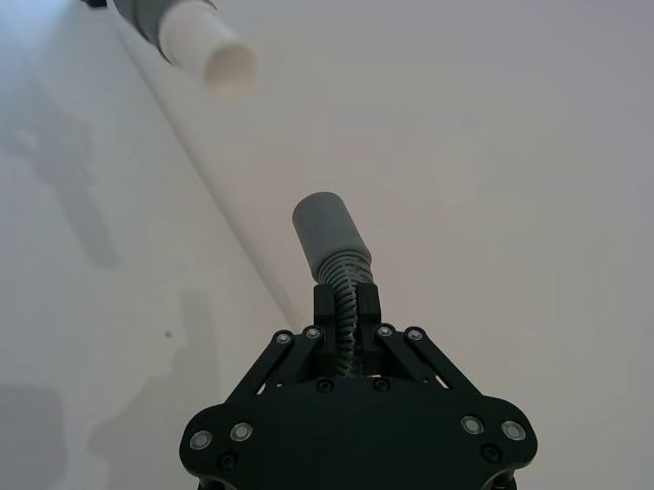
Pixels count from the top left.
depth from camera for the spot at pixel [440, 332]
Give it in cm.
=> 41.0 cm
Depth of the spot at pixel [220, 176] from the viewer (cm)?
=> 52.5 cm
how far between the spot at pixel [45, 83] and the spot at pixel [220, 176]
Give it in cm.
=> 20.3 cm
